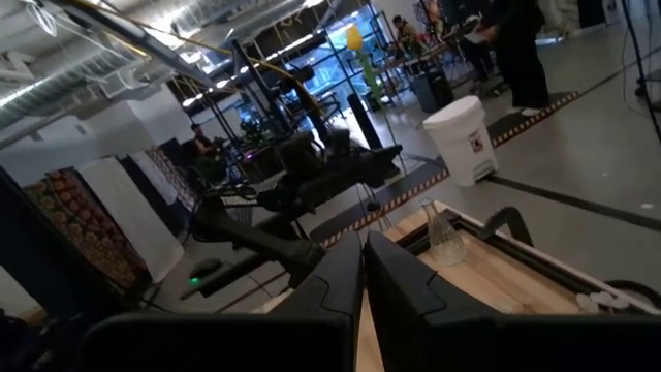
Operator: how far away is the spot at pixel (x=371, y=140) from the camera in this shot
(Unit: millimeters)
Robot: The camera is 3638mm from the spot at pixel (x=371, y=140).
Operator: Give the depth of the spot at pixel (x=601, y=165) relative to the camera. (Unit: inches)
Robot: It's roughly 82in from the lens.
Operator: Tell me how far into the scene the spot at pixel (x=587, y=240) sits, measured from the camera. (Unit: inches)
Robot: 65in.
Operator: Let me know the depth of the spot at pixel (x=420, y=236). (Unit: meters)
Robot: The spot at pixel (x=420, y=236) sits about 0.82m away.
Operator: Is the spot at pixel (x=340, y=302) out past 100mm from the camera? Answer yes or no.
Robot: No.
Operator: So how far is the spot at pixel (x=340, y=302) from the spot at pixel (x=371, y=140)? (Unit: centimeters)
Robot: Around 364cm.
